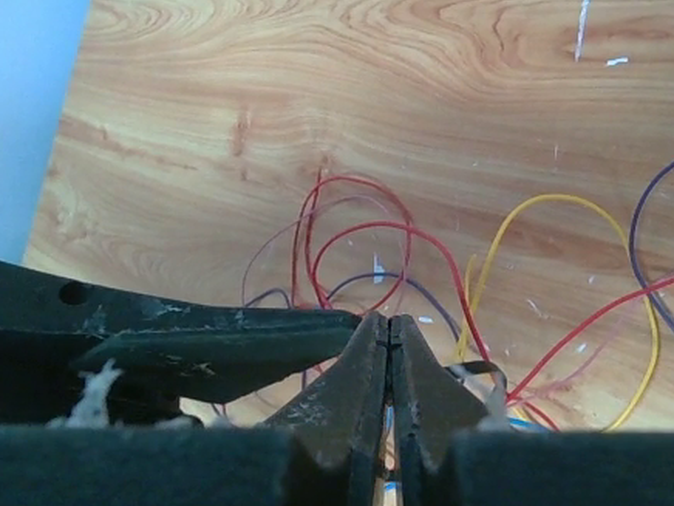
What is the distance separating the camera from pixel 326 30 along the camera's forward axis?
15.42 inches

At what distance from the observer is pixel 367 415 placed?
87 millimetres

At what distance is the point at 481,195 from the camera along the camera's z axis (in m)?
0.29

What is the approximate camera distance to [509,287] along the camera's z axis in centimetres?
27.8

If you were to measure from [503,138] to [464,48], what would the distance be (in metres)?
0.06

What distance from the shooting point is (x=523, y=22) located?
29.2cm

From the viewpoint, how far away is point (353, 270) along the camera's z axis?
34.6 cm

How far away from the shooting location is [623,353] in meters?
0.24

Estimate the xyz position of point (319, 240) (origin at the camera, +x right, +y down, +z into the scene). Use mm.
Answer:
(-10, -8, 369)

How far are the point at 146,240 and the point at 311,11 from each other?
0.23 metres

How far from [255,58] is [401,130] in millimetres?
157

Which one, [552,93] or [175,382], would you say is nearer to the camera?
[175,382]

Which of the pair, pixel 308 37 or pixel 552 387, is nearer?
pixel 552 387

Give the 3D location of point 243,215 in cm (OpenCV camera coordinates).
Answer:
(-6.3, -2.6, 42.3)

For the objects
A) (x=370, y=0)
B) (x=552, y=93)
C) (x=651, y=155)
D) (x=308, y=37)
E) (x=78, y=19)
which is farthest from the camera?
(x=78, y=19)

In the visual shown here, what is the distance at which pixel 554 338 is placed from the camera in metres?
0.26

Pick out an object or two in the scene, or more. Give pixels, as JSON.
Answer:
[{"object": "strip", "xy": [472, 367]}]

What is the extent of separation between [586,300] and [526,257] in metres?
0.04
